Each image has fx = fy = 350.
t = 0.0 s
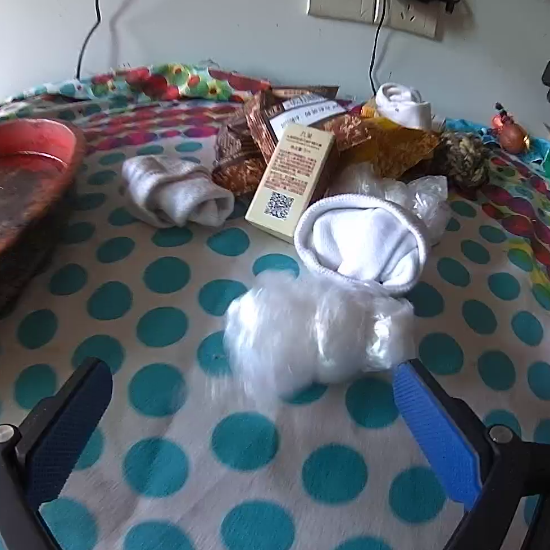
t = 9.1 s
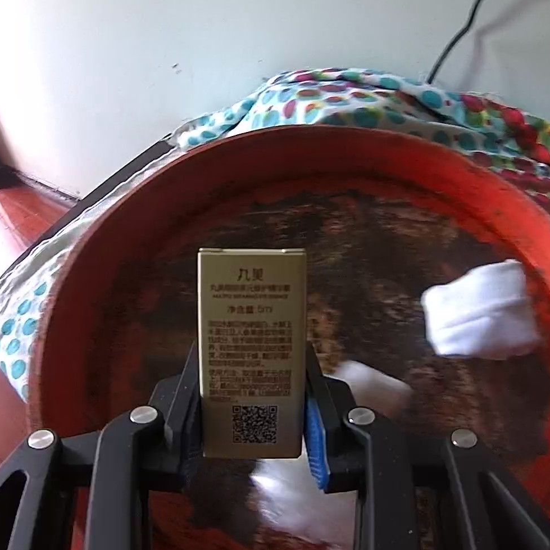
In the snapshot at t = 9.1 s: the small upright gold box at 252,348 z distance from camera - 3 inches.
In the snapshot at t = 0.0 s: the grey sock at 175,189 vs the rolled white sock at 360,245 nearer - The rolled white sock.
